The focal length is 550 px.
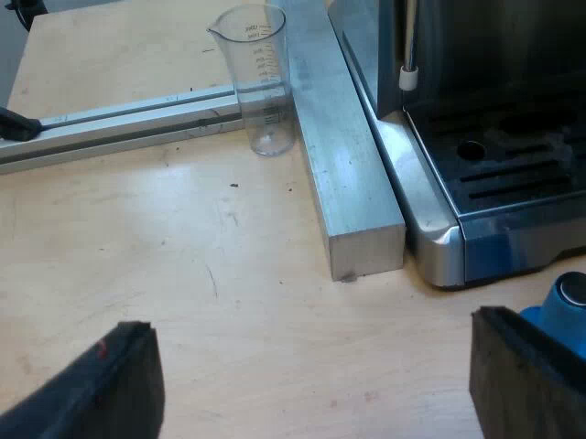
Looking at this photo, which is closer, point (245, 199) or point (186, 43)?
point (245, 199)

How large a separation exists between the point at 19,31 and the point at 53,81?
0.443 meters

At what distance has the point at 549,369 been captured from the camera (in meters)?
0.089

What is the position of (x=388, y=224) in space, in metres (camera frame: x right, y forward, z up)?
(0.057, 0.356, 0.006)

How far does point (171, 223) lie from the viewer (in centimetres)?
44.4

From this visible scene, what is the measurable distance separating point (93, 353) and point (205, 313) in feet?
0.958

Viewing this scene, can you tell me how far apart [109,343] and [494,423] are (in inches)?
2.95

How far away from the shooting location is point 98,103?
0.553 m

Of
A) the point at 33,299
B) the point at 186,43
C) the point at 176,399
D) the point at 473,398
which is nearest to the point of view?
the point at 473,398

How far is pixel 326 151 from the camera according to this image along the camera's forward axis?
40.5cm

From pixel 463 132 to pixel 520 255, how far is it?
3.82 inches

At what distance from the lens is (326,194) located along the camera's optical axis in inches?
14.89

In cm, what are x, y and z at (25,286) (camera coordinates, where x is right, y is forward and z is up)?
(-20.6, 42.0, -4.0)

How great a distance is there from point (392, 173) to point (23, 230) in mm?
301

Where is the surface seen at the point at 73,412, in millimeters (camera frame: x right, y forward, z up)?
(-33, 82, -26)

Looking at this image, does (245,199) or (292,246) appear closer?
(292,246)

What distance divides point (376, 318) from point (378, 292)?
2.1 cm

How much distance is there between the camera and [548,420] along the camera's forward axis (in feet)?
0.286

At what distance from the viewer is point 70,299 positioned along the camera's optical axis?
40.8 centimetres

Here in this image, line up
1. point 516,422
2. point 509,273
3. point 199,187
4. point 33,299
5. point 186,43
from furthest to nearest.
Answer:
point 186,43
point 199,187
point 33,299
point 509,273
point 516,422

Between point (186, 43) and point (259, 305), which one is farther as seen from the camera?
point (186, 43)

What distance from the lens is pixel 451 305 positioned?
0.372 m

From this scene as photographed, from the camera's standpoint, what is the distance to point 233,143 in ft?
1.634
